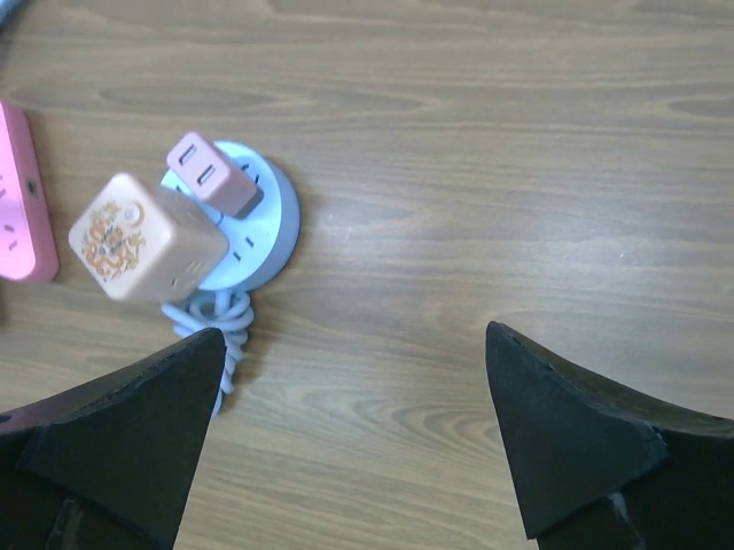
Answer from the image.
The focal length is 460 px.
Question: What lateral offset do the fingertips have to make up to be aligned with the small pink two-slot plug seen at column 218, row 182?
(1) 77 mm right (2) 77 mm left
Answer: (2) 77 mm left

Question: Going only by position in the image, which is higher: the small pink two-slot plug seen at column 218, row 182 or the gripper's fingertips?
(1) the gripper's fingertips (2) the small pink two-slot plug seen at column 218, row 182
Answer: (2) the small pink two-slot plug seen at column 218, row 182

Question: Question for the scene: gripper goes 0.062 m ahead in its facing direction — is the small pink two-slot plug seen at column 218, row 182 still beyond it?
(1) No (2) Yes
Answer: (2) Yes

